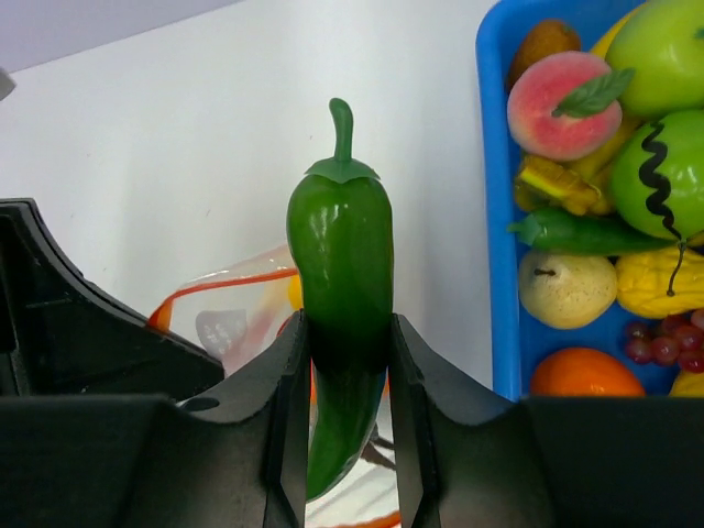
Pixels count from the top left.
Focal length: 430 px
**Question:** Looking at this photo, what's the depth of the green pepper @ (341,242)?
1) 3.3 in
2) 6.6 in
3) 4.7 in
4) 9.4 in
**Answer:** 3

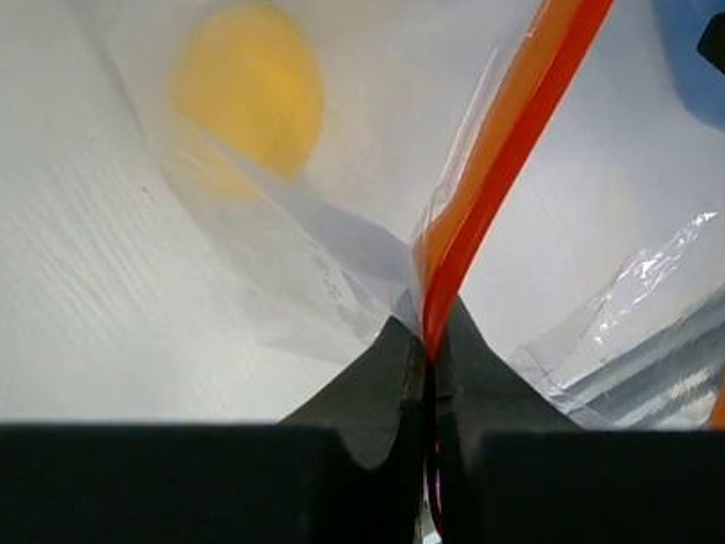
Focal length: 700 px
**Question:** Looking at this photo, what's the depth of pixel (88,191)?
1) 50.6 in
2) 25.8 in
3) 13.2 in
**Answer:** 3

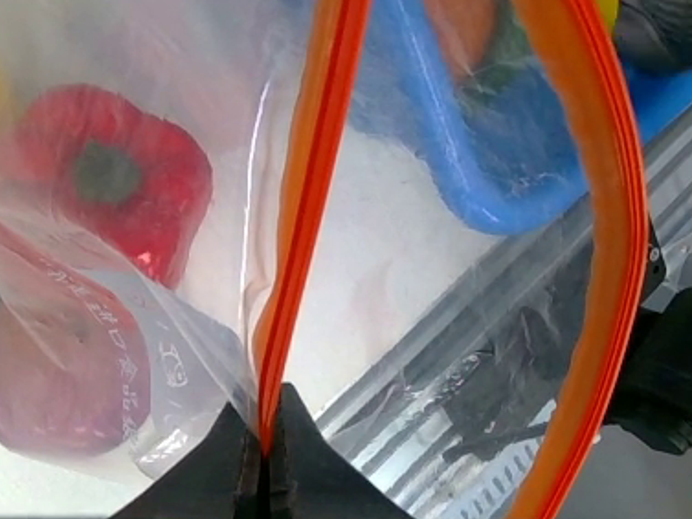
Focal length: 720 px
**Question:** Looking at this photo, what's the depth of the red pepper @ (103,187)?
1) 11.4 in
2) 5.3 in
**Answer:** 1

